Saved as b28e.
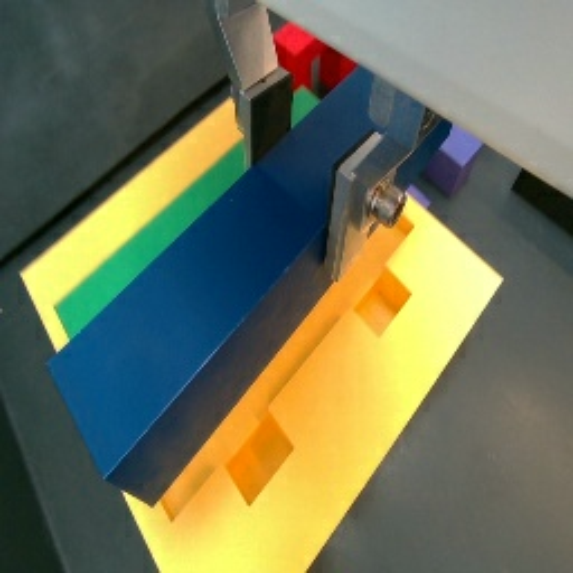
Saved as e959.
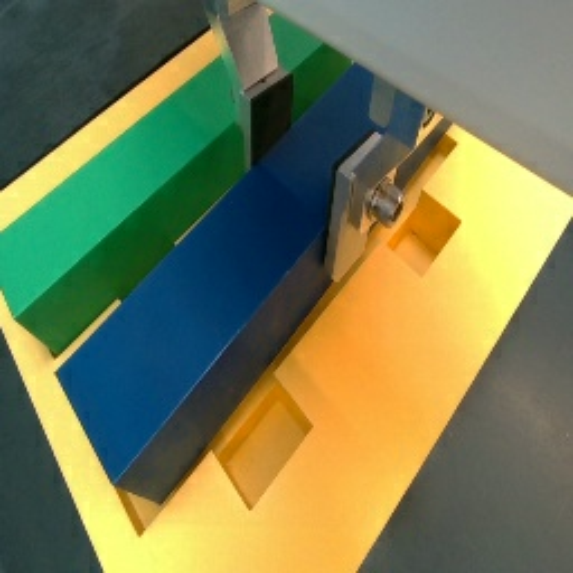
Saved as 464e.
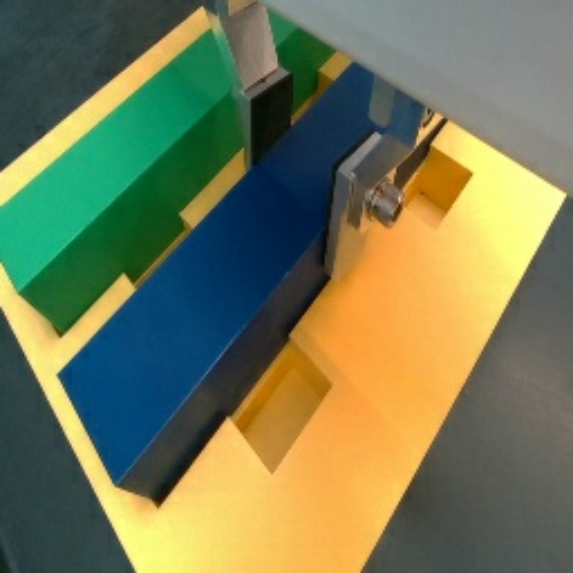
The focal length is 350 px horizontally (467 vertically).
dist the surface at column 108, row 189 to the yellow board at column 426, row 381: 136 mm
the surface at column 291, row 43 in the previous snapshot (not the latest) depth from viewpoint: 186 mm
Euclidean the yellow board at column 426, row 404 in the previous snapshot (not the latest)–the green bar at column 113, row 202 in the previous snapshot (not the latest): 144 mm
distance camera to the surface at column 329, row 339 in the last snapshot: 138 mm
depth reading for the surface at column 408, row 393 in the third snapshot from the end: 197 mm
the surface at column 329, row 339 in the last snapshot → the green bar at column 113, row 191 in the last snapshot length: 98 mm
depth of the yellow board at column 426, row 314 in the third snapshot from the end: 214 mm
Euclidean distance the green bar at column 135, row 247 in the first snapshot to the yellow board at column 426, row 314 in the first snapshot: 180 mm
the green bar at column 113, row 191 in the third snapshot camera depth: 141 mm
